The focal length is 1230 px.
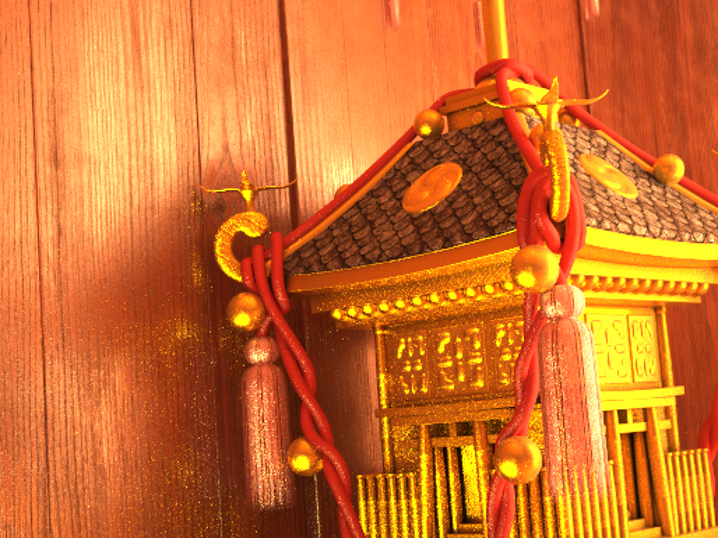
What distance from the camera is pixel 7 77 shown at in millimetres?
1529

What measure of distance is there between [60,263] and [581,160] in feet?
2.20

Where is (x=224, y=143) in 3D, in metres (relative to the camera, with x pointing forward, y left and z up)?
(1.76, 0.19, 0.18)

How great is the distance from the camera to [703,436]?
1727mm

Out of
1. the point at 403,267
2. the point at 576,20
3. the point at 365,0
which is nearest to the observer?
the point at 403,267

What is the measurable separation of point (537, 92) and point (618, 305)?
1.04ft

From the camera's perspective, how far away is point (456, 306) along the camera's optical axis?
153 centimetres

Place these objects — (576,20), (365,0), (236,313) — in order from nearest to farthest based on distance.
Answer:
1. (236,313)
2. (365,0)
3. (576,20)

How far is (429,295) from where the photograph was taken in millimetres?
1538

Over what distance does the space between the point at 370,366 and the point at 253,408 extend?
0.31 m

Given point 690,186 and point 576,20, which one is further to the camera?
point 576,20

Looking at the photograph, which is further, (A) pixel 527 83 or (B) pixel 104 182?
(A) pixel 527 83

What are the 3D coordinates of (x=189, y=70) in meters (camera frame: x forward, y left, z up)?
(1.73, 0.24, 0.28)

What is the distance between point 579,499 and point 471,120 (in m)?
0.61

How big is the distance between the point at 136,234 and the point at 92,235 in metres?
0.07

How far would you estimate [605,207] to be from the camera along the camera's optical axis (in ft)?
4.84

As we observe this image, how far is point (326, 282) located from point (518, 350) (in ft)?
0.89

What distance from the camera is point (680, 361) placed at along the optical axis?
101 inches

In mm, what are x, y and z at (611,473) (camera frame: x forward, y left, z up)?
(1489, -306, -248)

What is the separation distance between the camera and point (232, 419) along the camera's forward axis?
5.58 feet

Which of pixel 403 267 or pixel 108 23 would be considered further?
pixel 108 23

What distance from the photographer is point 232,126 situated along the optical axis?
178cm

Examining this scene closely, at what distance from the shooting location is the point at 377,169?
171cm
